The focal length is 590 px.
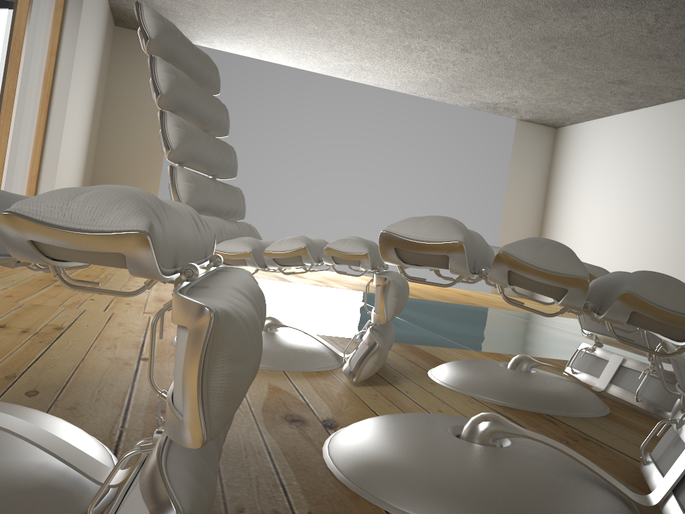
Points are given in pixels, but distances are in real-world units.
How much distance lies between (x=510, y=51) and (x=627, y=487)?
5274 mm

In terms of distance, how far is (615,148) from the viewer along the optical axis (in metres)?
7.25

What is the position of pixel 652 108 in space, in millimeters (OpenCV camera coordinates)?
(3536, -1495, 6763)

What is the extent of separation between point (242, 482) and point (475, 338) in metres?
2.27

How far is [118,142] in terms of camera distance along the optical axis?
682 centimetres

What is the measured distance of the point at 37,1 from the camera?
13.1ft

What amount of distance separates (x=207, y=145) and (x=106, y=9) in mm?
4963

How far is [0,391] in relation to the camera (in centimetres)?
112

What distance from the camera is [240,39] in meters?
6.60

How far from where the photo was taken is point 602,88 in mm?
6415

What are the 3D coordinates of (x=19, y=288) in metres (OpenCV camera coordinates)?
(-1.31, 0.20, 2.40)

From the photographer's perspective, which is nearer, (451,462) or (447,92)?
(451,462)

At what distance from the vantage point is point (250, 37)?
21.3ft

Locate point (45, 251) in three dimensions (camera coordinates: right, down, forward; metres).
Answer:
(-0.26, 0.01, 0.53)

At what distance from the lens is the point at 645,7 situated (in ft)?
14.5

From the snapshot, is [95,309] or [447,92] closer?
[95,309]

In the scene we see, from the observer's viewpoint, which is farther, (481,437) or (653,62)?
(653,62)

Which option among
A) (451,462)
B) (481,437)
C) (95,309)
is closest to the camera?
(451,462)

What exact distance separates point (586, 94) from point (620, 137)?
0.90 meters

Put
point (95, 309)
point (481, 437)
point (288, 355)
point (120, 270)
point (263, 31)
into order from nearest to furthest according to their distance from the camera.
point (481, 437)
point (288, 355)
point (95, 309)
point (120, 270)
point (263, 31)

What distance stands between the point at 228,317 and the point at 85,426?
631 mm

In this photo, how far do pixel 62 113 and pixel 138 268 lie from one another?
4.78 m

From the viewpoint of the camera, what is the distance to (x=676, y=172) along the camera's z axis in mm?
6306
